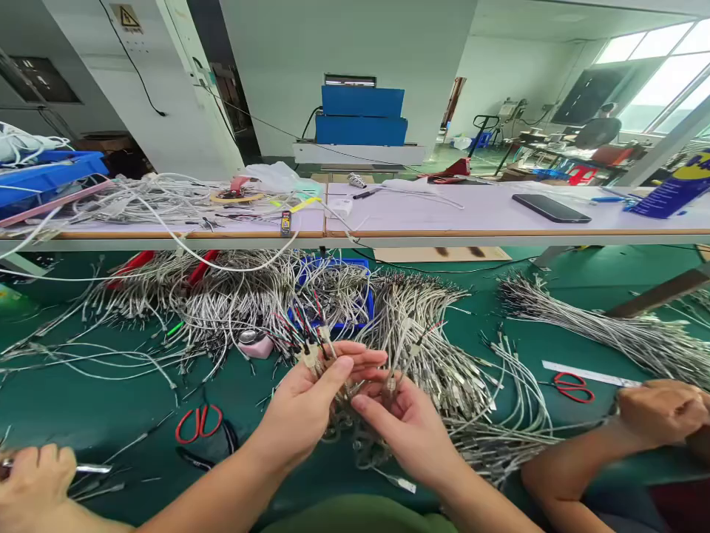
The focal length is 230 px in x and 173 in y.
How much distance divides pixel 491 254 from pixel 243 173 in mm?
1095

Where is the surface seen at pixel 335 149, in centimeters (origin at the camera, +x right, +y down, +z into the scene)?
(-18.6, -153.0, 222.2)

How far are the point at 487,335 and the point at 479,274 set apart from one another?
35.0 cm

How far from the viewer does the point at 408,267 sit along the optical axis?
92.6cm

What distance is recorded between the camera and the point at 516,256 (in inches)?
42.22

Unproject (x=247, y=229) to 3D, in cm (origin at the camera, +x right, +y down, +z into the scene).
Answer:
(-17.2, -8.1, 37.2)

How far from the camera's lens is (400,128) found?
82.42 inches

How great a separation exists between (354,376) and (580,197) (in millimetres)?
753

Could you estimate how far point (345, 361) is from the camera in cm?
23.6

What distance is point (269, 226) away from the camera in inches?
14.88

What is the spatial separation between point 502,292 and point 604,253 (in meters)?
0.969

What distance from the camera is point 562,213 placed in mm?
471

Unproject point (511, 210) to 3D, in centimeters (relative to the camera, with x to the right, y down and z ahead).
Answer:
(32.6, -15.6, 47.1)

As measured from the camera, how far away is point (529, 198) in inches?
20.89

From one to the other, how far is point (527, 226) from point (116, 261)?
156.2cm

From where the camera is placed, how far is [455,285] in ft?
2.896

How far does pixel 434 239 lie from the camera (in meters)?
0.410
